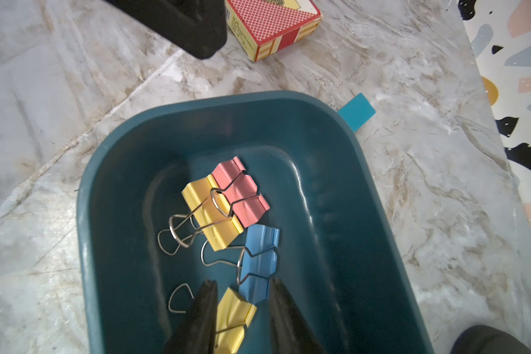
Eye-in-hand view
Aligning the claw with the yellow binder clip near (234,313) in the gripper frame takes 0.3 inches left and 2.1 inches down.
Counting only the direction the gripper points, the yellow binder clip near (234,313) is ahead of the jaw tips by 0.9 inches.
